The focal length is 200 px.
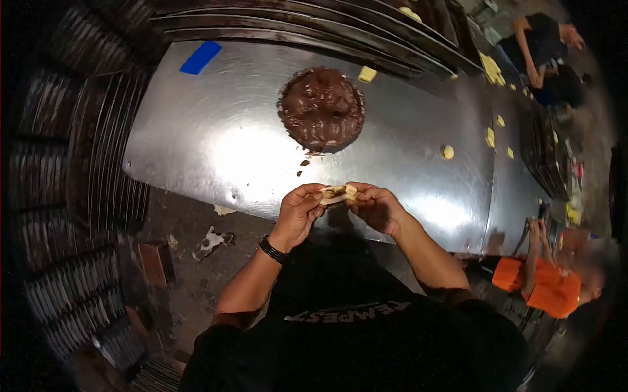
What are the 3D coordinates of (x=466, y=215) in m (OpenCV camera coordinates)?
(0.470, 0.074, 0.508)

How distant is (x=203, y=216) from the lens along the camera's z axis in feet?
3.746

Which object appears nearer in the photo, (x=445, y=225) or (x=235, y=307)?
(x=235, y=307)

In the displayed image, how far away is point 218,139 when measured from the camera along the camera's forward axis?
41.8 centimetres

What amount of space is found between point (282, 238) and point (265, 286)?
0.097 meters

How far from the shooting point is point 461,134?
0.506 m

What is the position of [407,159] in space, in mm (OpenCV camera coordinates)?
(233, -84, 479)

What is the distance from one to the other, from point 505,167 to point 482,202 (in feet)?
0.836

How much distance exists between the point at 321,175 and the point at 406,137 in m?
0.250

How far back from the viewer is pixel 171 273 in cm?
106.6

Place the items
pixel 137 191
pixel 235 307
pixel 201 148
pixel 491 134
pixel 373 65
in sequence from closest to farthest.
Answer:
pixel 235 307 < pixel 201 148 < pixel 373 65 < pixel 491 134 < pixel 137 191

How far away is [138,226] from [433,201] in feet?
5.447

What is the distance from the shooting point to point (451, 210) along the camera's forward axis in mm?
499

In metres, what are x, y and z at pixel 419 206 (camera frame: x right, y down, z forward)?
(0.266, 0.037, 0.480)

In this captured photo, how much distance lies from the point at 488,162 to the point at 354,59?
58.8 centimetres

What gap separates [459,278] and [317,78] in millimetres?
491

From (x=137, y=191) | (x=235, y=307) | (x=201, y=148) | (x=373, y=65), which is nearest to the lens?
(x=235, y=307)

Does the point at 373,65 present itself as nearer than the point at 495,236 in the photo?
Yes

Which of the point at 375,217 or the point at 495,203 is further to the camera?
the point at 495,203

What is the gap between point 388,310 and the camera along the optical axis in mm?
187

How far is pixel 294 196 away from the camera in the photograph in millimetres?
368

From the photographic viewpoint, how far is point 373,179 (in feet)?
1.526

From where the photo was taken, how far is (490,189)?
1.763 feet
